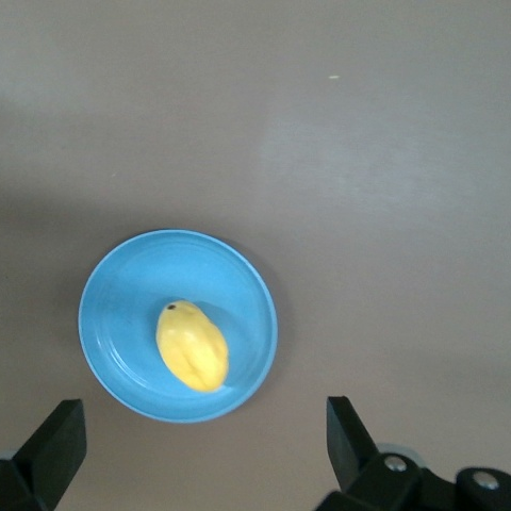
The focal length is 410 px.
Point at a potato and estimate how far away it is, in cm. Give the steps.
Location: (193, 346)
Edge pixels: (160, 315), (224, 379)
Apparent size = sqrt((224 - 160)^2 + (379 - 315)^2) = 91 px
Actual size: about 8.4 cm
Distance from the camera = focal length * actual size / apparent size = 410 * 8.4 / 91 = 37.8 cm
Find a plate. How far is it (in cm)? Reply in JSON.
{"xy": [119, 319], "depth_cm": 42.7}
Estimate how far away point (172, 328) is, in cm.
37.2
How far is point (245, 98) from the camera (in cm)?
38.5
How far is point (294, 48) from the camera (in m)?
0.374
